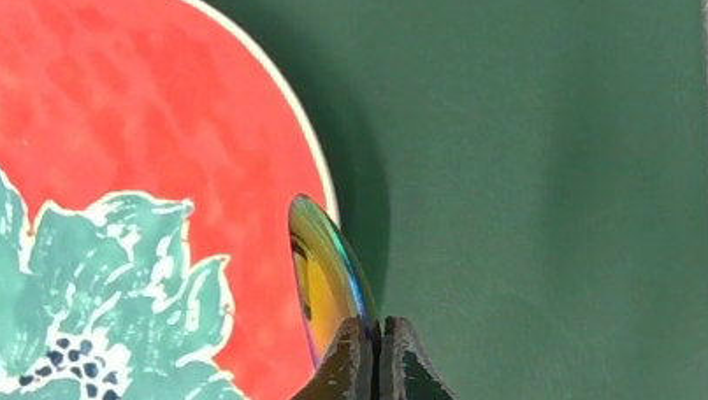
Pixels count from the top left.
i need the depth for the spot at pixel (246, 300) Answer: 278 millimetres
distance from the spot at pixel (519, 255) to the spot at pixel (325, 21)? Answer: 111 millimetres
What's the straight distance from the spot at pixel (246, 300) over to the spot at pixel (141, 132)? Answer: 76 millimetres
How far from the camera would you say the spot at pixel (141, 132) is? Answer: 293 millimetres
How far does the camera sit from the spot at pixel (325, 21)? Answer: 284 millimetres
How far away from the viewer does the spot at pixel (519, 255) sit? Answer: 261 millimetres
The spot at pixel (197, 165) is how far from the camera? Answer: 284 millimetres
